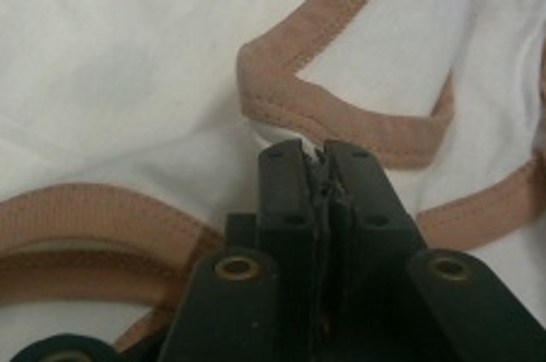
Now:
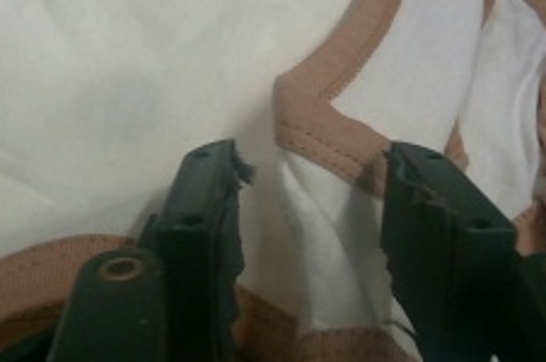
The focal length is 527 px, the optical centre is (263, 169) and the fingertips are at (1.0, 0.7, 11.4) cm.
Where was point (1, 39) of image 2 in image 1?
[8, 21]
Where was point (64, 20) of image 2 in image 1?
[66, 1]
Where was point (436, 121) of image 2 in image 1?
[420, 82]
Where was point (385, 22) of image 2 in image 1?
out of view
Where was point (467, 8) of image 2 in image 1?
out of view
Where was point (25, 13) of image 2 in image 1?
out of view
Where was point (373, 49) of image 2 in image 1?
[350, 17]
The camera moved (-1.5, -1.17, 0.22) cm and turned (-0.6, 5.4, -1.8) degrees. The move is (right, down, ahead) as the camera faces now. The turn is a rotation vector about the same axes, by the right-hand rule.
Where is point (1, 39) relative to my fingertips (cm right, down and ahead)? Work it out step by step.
Match in image 1: (8, 21)
Lens distortion: small
With the camera's turn undone = (8, 21) rotated by (0.6, -5.4, 1.8) degrees = (-52, -2)
Shift in x = -52 - 1 = -53 px
Pixels from centre = -52 - 263 = -315 px
Depth = (focal length * move right - pixels from centre * move ahead) / shift = (527 * (-1.5) - (-315) * 0.22) / (-53) = (-790.5 - (-69.3)) / (-53) = -721.2 / (-53) = 13.6 cm
Right of the camera = (x - centre x) * depth / focal length = (1 - 263) * 13.6 / 527 = -6.8 cm
Down from the camera = (y - centre y) * depth / focal length = (39 - 169) * 13.6 / 527 = -3.4 cm
From the fingertips = (right, down, depth) - fingertips = (-6.8, -3.4, 13.6) - (1.0, 0.7, 11.4) = (-7.8, -4.1, 2.2) cm
If I closed now, would that point be between the fingertips? no
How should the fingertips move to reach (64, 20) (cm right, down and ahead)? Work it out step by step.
Match in image 1: (66, 1)
Lens distortion: small
With the camera's turn undone = (66, 1) rotated by (0.6, -5.4, 1.8) degrees = (12, -19)
Shift in x = 12 - 64 = -52 px
Pixels from centre = 12 - 263 = -251 px
Depth = (focal length * move right - pixels from centre * move ahead) / shift = (527 * (-1.5) - (-251) * 0.22) / (-52) = (-790.5 - (-55.22)) / (-52) = -735.28 / (-52) = 14.1 cm
Right of the camera = (x - centre x) * depth / focal length = (64 - 263) * 14.1 / 527 = -5.3 cm
Down from the camera = (y - centre y) * depth / focal length = (20 - 169) * 14.1 / 527 = -4.0 cm
From the fingertips = (right, down, depth) - fingertips = (-5.3, -4.0, 14.1) - (1.0, 0.7, 11.4) = (-6.3, -4.7, 2.7) cm
If I closed now, would that point be between the fingertips? no
